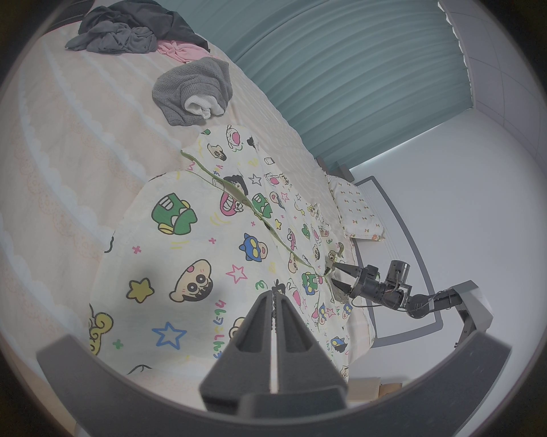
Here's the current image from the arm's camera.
Q1. the depth at the spot at pixel 214,117?
A1. Roughly 28.0 cm

Q2. whether the spot at pixel 152,129 is farther from the viewer than the spot at pixel 370,206
Write 1 for yes and 0 for no.
A2. 0

Q3. The spot at pixel 205,186 is how far from the camera?
A3. Roughly 18.2 cm

Q4. Is the spot at pixel 337,188 set back farther from the camera than the spot at pixel 182,306? Write 1 for yes and 0 for no.
A4. 1

Q5. Is the gap between the camera and the spot at pixel 269,219 smaller than 20 cm? Write 1 for yes and 0 for no.
A5. 0

